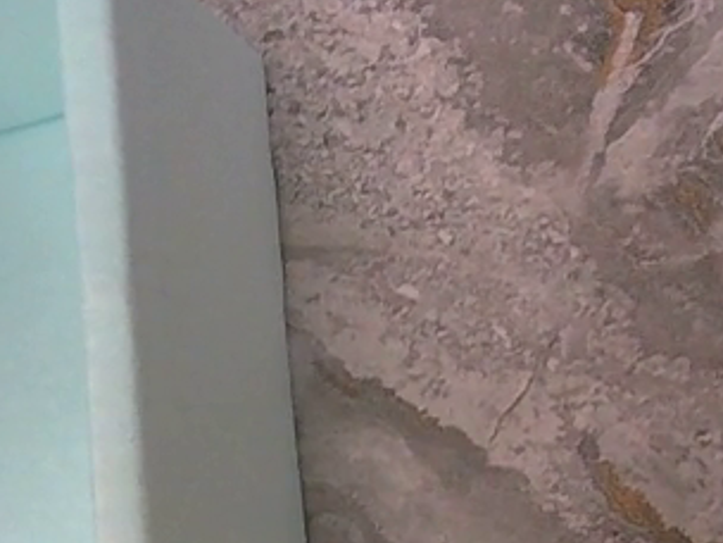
Depth of the box wall at column 181, row 356 from the viewer in centimetres? Format: JSON
Answer:
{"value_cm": 11.2}
Okay, how far behind the point at column 450, row 522 does the point at column 72, row 270 sit in centimetres? Format: JSON
Answer:
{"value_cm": 3.4}
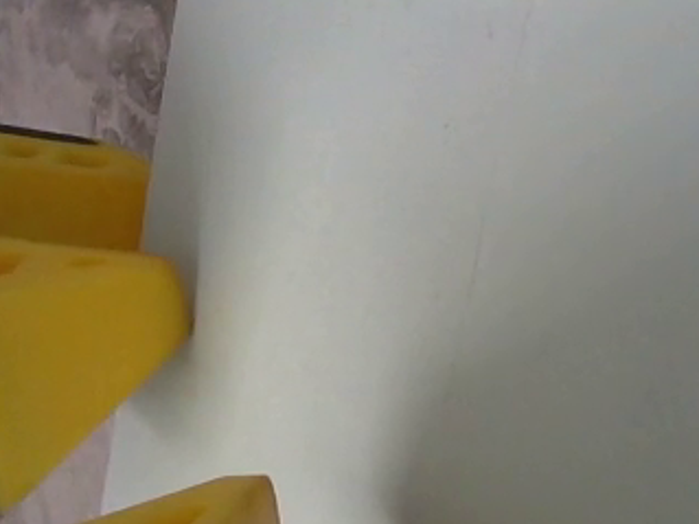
Depth of the point at column 139, row 106 from the viewer in centimetres? Format: JSON
Answer:
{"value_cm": 30.9}
Okay, how far behind the box at column 588, row 145 does the point at column 18, row 121 sit in centimetres? Format: JSON
Answer:
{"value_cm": 38.3}
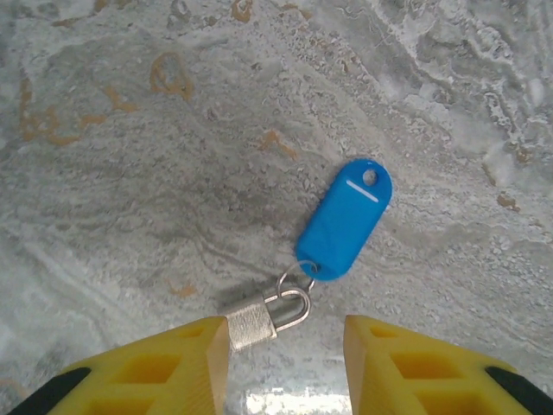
Depth of the blue key tag at column 345, row 220 from the viewer in centimetres? Format: JSON
Answer:
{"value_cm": 12.6}
